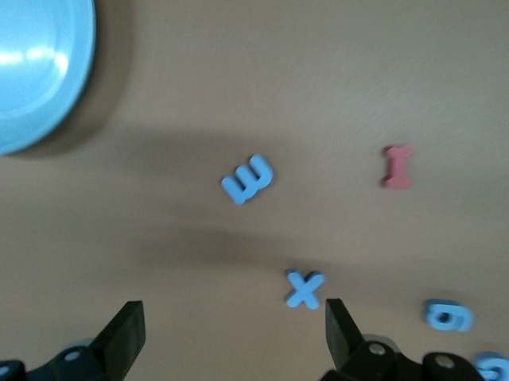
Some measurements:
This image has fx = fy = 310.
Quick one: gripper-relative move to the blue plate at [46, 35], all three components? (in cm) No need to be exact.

left by 14, up by 17, forward by 8

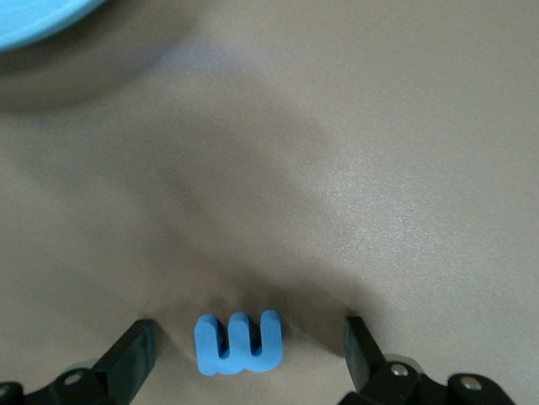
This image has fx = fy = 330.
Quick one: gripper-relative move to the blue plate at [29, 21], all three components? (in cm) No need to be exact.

left by 7, up by 13, back by 4

